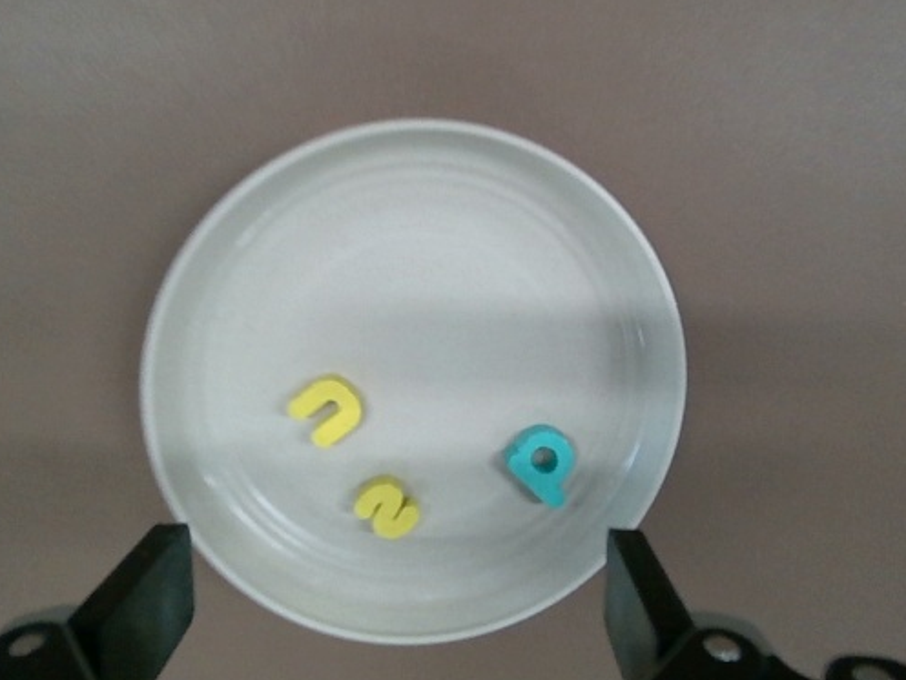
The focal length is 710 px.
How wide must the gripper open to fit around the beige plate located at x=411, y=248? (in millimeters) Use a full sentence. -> Side to side, the width of the beige plate located at x=411, y=248 is about 199 millimeters.
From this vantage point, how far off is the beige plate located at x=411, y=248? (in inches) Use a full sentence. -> The z-distance from the camera to the beige plate located at x=411, y=248 is 11 inches.
